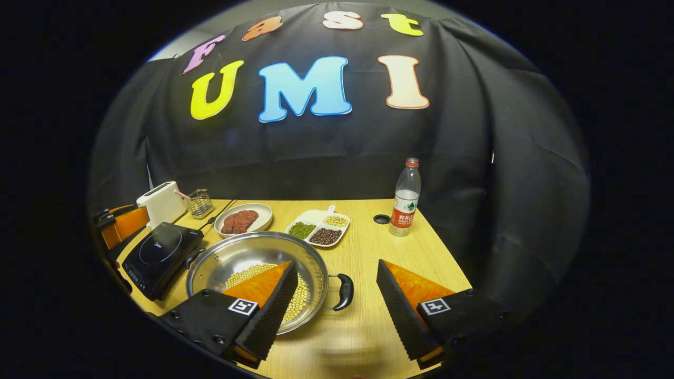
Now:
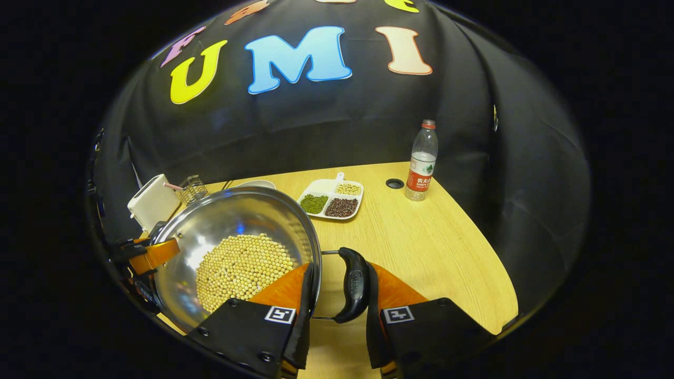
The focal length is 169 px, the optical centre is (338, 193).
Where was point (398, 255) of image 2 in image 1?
[366, 284]
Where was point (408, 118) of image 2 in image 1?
[402, 155]
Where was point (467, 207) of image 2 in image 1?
[462, 242]
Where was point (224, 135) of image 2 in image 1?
[234, 157]
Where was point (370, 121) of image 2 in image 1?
[366, 157]
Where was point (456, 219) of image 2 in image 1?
[435, 255]
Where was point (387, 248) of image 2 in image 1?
[357, 277]
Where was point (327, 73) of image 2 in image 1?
[329, 107]
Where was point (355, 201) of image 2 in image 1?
[339, 232]
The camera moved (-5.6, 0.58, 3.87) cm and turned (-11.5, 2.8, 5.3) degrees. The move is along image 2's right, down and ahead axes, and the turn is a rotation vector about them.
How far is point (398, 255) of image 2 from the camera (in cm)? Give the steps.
Same point in image 1: (366, 284)
Lens distortion: too large to triangulate
Depth by eye ≈ 28.6 cm
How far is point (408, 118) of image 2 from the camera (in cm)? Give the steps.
Same point in image 1: (402, 155)
Lens distortion: too large to triangulate
Depth by eye ≈ 52.2 cm
